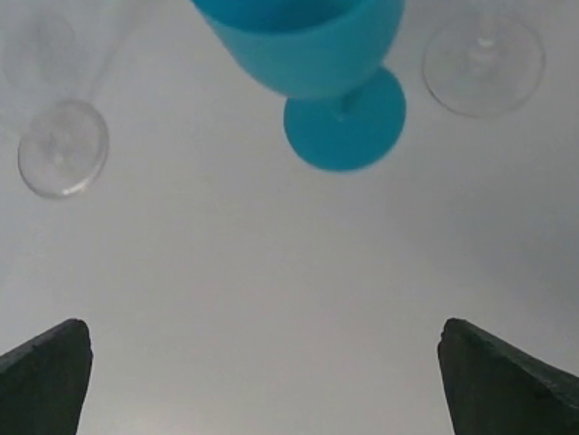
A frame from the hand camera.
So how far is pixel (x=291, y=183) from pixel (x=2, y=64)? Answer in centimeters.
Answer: Around 24 centimeters
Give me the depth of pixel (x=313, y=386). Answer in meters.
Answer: Around 0.33 meters
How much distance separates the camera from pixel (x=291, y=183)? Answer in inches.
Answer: Around 14 inches
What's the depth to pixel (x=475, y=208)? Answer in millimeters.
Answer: Around 335 millimeters
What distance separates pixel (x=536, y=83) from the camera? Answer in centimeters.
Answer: Around 35 centimeters
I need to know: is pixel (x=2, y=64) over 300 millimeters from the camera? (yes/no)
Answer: Yes
